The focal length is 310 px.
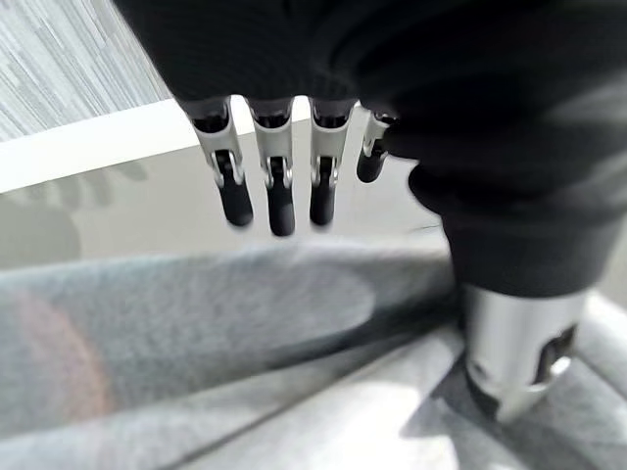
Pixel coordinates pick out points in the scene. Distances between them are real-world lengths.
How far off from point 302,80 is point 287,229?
10.8 centimetres

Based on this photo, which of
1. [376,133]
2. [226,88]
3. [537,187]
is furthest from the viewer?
[376,133]

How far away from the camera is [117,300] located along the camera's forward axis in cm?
12.1

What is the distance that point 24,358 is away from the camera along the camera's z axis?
4.51 inches

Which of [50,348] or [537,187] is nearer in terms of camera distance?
[537,187]

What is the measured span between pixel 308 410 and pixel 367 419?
0.017 meters

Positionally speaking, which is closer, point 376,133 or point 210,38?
point 210,38

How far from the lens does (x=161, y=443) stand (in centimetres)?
9.4

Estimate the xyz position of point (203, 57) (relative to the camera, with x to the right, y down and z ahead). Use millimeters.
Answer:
(-29, -49, 77)

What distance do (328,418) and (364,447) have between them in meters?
0.013

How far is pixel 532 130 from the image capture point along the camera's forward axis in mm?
49

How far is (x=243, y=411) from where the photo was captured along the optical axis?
95mm

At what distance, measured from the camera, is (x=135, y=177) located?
336 mm

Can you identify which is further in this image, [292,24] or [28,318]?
[28,318]

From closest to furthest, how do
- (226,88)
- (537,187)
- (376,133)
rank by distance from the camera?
(537,187) → (226,88) → (376,133)

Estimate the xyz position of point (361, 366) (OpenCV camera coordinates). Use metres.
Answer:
(0.014, 0.038, 0.102)

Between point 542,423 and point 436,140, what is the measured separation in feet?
0.357

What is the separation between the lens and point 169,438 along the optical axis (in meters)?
0.094

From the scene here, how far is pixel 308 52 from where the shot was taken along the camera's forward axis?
7.1cm

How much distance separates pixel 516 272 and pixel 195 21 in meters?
0.090

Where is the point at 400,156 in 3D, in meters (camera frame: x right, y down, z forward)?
(0.018, -0.022, 0.069)

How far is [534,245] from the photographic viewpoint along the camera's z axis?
0.208 feet

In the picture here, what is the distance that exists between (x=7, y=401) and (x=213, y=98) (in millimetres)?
131
